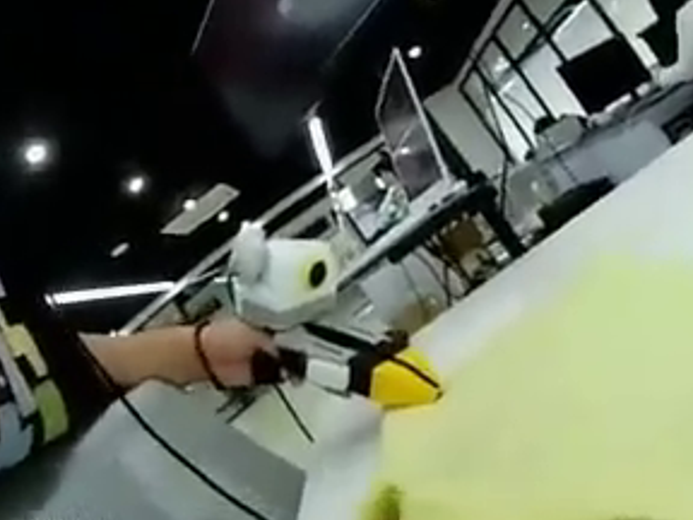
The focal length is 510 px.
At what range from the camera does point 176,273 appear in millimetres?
5600

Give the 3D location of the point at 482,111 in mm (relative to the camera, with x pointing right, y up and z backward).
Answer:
(1628, 1846, -5916)

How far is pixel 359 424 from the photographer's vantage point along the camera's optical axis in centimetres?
44.1

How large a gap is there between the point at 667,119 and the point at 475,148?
14.109 ft

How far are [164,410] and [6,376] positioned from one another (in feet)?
0.502

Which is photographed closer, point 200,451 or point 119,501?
point 119,501

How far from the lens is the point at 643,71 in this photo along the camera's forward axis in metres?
2.505

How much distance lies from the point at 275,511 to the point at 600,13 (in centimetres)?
456.8

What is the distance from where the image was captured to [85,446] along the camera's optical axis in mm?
298

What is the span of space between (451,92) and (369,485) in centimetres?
628.5

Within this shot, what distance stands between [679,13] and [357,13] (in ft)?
5.455

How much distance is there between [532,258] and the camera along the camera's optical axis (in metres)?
0.626

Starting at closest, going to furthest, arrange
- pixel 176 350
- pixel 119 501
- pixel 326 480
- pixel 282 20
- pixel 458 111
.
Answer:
pixel 119 501 < pixel 326 480 < pixel 176 350 < pixel 282 20 < pixel 458 111

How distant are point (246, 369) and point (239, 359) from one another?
0.039 ft

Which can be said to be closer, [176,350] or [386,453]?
[386,453]

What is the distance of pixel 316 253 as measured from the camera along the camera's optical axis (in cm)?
40.4

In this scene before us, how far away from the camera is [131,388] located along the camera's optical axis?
1.317 feet

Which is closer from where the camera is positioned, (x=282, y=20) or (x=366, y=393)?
(x=366, y=393)

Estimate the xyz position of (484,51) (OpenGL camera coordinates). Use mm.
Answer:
(1560, 2483, -5477)

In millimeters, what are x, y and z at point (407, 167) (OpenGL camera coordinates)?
(114, 176, -949)

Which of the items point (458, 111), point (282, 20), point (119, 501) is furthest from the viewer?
point (458, 111)

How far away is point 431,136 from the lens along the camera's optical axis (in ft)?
2.461

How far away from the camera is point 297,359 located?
1.277ft
